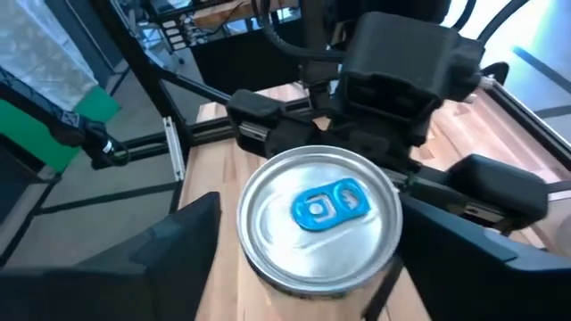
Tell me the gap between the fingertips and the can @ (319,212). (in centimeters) 1.8cm
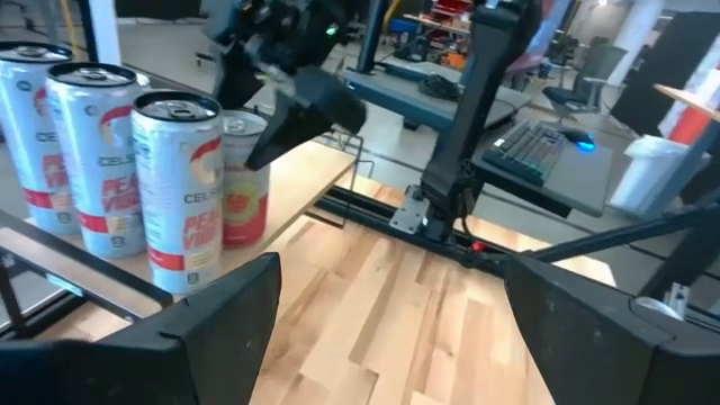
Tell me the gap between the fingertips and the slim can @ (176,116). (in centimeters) 19.4cm
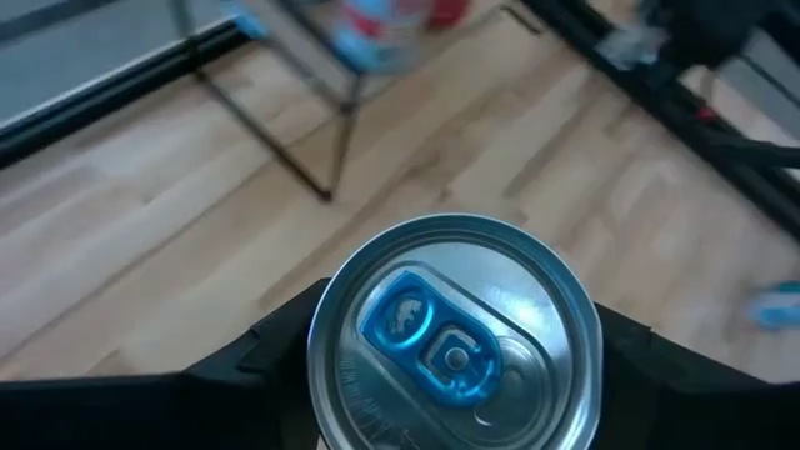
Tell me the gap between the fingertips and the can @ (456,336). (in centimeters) 3.1cm
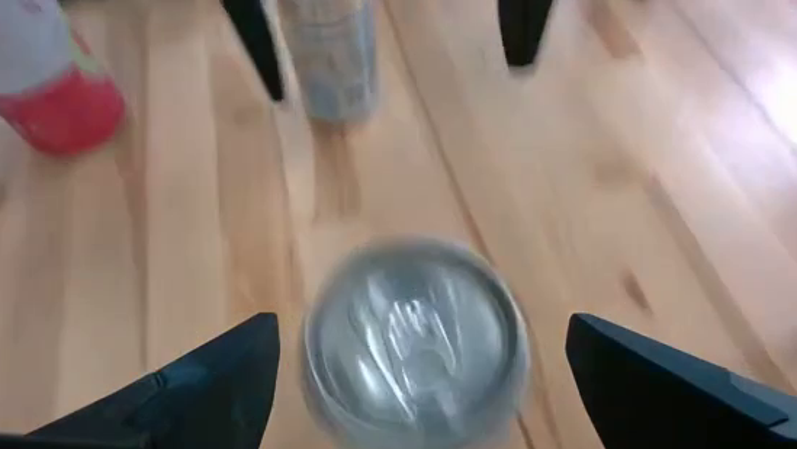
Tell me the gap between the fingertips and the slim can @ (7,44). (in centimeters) 28.2cm
